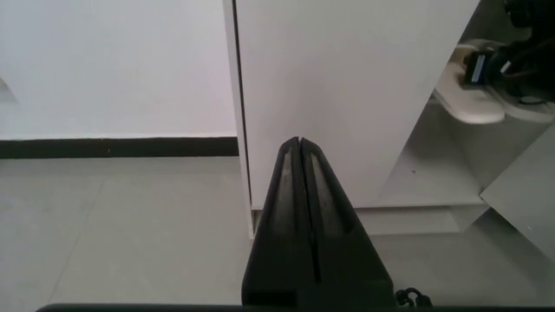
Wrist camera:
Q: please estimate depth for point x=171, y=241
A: Maybe 57.2 centimetres.
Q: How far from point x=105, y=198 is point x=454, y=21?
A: I'd say 69.9 centimetres.
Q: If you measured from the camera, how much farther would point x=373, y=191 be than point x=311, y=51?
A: Around 18.8 centimetres, I think.
